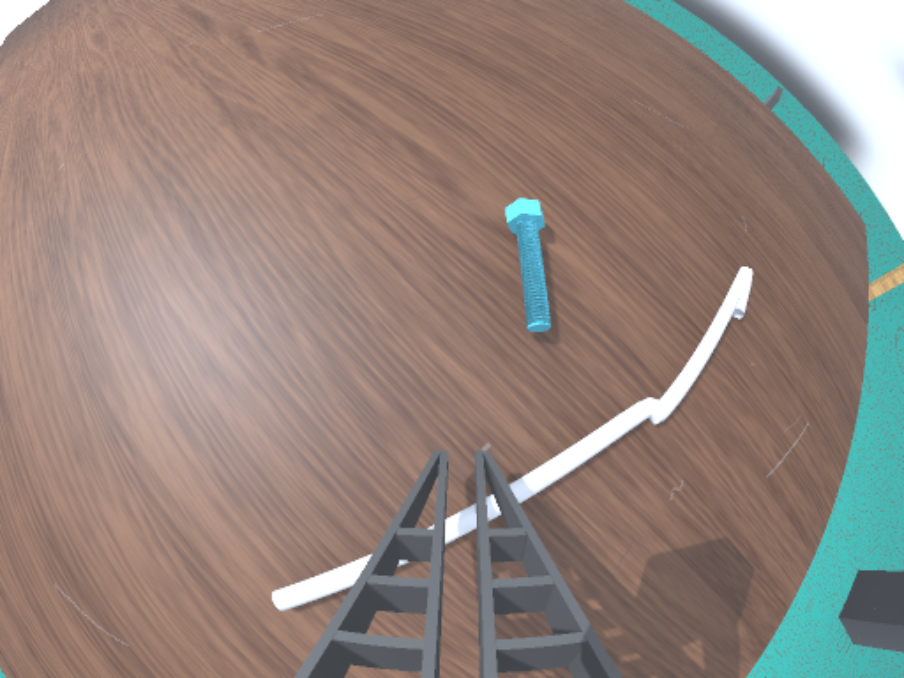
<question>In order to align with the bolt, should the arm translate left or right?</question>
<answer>right</answer>
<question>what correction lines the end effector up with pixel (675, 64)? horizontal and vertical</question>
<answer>right 17.8 centimeters / up 18.4 centimeters</answer>
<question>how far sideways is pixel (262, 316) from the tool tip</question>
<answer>left 6.5 centimeters</answer>
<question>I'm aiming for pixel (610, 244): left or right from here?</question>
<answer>right</answer>
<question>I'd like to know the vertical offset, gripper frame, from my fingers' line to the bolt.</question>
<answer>up 3.8 centimeters</answer>
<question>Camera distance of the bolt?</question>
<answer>12.2 centimeters</answer>
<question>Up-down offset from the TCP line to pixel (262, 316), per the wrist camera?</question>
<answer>up 2.5 centimeters</answer>
